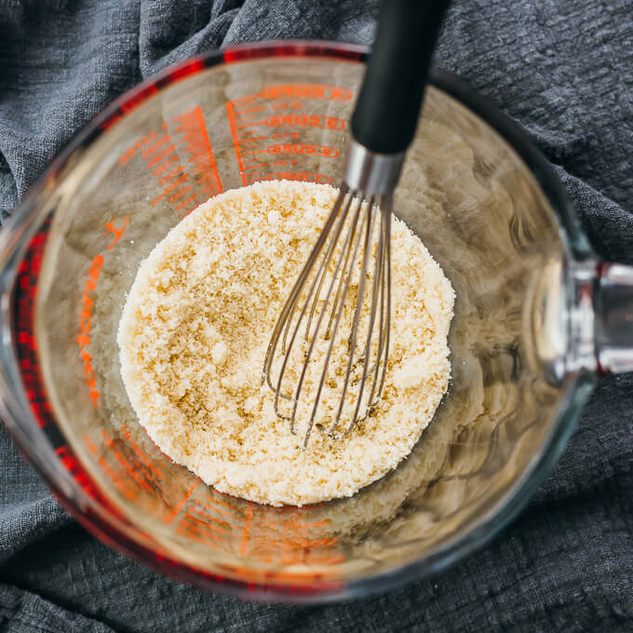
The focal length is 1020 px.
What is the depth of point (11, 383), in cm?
28.3
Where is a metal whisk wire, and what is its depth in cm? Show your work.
Location: (337, 308)
Edge pixels: (305, 444), (361, 196)
Apparent size = √((361 − 305)² + (444 − 196)²) = 254 px
Actual size ≈ 8.3 cm
Distance from the camera = focal length × actual size / apparent size = 1020 × 8.3 / 254 = 33.3 cm
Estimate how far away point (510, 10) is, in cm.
37.0
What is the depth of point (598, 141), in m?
0.369
